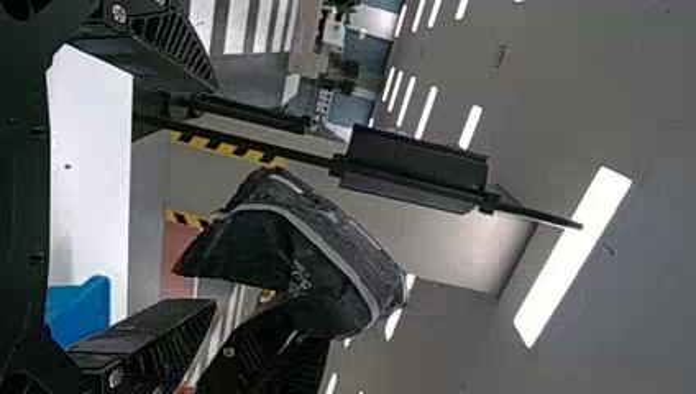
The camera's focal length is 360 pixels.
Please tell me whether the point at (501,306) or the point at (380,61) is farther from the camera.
the point at (380,61)
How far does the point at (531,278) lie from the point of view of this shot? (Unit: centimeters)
243 centimeters
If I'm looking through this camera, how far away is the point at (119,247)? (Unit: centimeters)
61 centimeters
